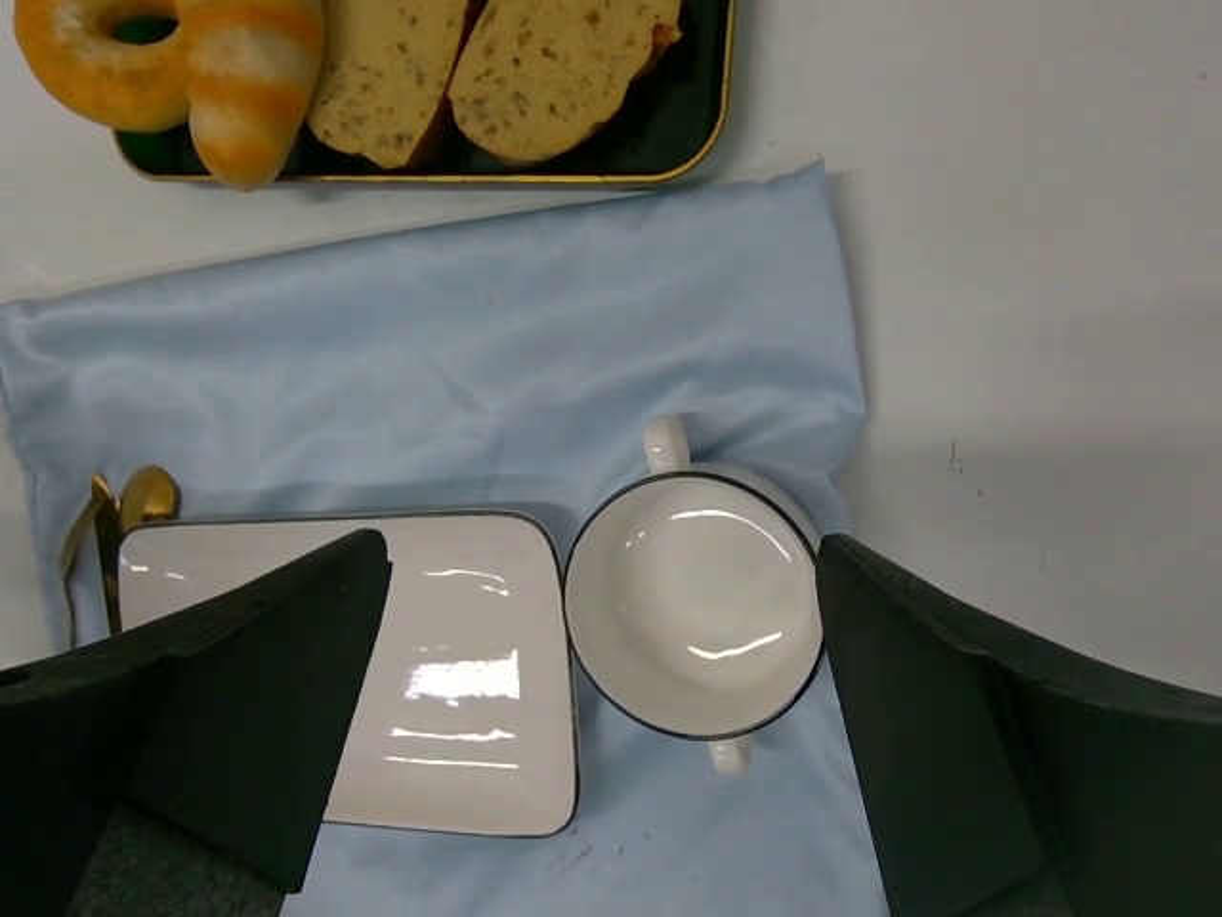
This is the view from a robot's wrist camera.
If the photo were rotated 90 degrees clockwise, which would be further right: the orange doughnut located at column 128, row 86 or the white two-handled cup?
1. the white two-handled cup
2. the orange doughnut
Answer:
2. the orange doughnut
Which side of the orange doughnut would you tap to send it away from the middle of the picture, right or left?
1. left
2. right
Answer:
2. right
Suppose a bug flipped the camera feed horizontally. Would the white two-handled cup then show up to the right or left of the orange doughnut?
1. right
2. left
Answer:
2. left
